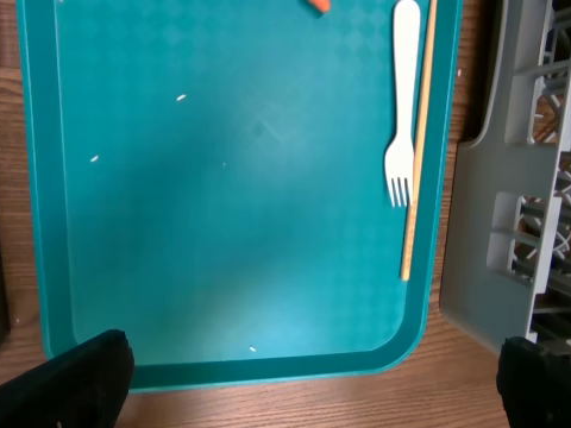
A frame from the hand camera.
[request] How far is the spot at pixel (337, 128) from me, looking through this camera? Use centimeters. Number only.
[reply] 30.4
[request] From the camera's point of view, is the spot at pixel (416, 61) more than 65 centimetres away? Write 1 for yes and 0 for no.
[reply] 0
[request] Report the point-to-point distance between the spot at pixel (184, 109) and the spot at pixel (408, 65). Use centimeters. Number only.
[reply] 17.5
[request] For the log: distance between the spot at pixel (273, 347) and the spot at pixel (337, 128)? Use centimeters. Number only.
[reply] 19.1
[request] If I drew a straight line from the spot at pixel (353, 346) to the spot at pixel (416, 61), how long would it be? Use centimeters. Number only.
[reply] 24.9
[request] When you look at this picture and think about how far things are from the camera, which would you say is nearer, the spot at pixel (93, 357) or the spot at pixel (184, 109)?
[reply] spot at pixel (93, 357)
